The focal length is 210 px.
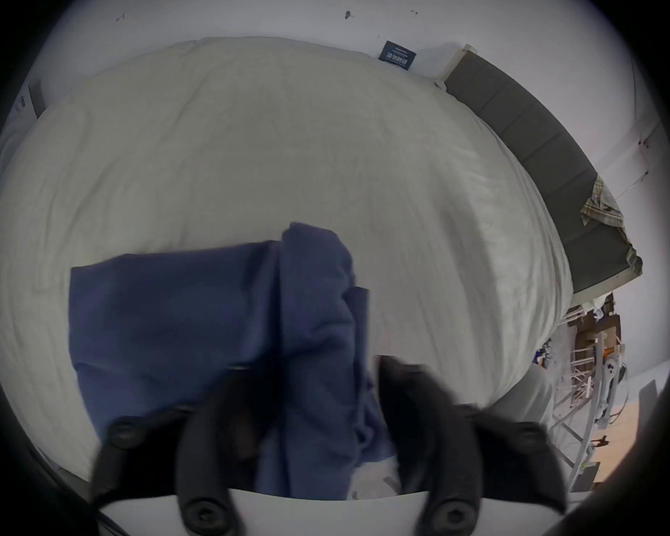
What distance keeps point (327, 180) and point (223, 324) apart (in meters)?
0.162

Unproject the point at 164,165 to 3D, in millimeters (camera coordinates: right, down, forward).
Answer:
(-169, -101, 141)

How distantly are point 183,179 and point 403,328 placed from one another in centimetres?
24.6

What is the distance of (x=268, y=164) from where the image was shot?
18.1cm

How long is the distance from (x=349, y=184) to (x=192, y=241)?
0.527 feet

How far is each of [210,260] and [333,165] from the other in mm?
159

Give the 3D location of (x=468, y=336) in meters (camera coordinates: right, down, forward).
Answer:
(0.157, 0.080, 0.201)

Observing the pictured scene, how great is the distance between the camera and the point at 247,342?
0.112 metres

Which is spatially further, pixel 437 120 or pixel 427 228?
pixel 437 120

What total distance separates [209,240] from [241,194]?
0.051 metres

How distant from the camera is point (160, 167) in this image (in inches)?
5.50

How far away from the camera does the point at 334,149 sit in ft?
0.714

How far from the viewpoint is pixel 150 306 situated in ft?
0.329

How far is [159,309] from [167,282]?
20 millimetres

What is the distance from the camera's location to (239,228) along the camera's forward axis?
5.99 inches

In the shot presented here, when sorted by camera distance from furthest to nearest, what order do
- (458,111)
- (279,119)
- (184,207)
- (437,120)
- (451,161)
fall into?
(458,111) → (437,120) → (451,161) → (279,119) → (184,207)

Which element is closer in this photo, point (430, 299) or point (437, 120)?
point (430, 299)

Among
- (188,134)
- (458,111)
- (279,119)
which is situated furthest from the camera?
(458,111)

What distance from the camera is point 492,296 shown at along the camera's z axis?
235 mm

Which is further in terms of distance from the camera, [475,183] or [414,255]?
[475,183]

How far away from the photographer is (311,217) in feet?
0.584

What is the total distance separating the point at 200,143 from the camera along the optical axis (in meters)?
0.162

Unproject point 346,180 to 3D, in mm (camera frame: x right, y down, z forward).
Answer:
(12, -92, 206)
